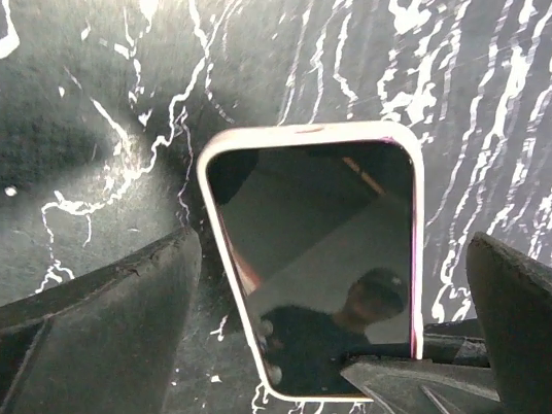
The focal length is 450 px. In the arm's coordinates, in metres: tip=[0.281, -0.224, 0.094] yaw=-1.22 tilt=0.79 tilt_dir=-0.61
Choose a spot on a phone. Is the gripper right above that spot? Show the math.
Phone: at (312, 186)
Where the gripper would land: (310, 224)
Gap right in the picture ~ 0.000 m
Gap up in the picture ~ 0.016 m
Picture right, in the arm's axes = (cos(yaw), sin(yaw)) = (cos(-1.22), sin(-1.22)) = (0.344, -0.939)
Picture up, in the arm's axes = (-sin(yaw), cos(yaw)) = (0.939, 0.344)
Move = gap right * picture right + gap up * picture up = 0.000 * (0.344, -0.939) + 0.016 * (0.939, 0.344) = (0.015, 0.006) m
Target = tip + move = (0.281, -0.224) + (0.015, 0.006) = (0.296, -0.218) m
Distance to move = sqrt(0.015**2 + 0.006**2) = 0.016 m
Lined up (within 0.02 m)? 0.016 < 0.02, so yes
